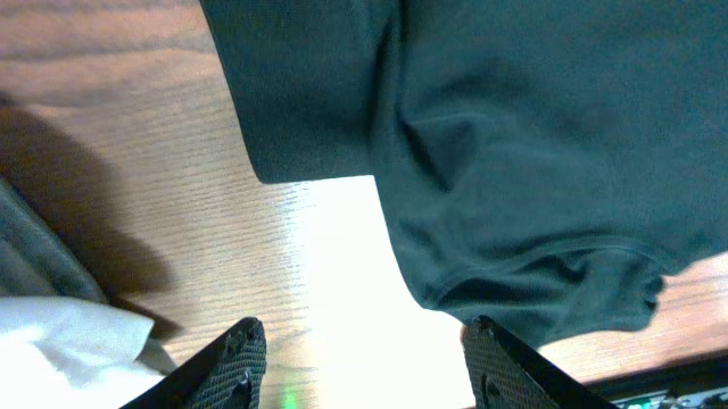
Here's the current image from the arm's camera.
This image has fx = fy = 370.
Q1. How far does the black fabric located at x=527, y=114 sit to either side of the jaws in inches? Answer in JSON. Positive means left.
A1. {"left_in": -3}

Q2. How far ahead of your fingertips is the black fabric located at x=527, y=114, counting only the way the gripper faces in inches? Answer in JSON.
A2. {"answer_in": 4}

Q3. Which one, up or down in the camera frame, makes the tool point straight at the black fabric located at x=527, y=114? Answer in JSON.
A3. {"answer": "up"}

